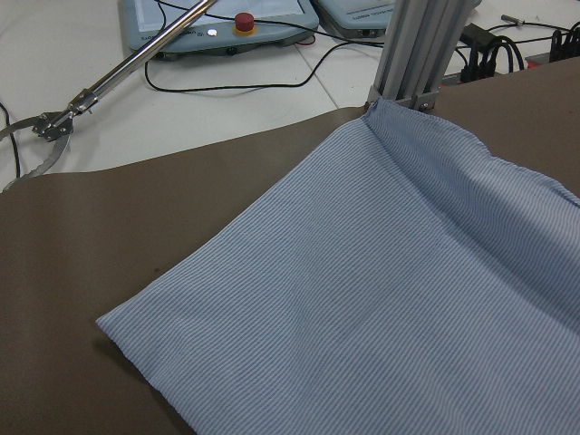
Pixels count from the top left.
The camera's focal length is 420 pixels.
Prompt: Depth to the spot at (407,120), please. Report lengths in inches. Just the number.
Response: 15.2

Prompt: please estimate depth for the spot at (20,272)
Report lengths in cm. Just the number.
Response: 31.8

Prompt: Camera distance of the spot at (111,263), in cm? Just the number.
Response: 32.8

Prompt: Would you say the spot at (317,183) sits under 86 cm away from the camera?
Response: Yep.

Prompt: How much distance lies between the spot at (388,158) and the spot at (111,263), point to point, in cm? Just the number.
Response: 26.0

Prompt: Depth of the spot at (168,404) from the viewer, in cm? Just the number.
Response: 27.0

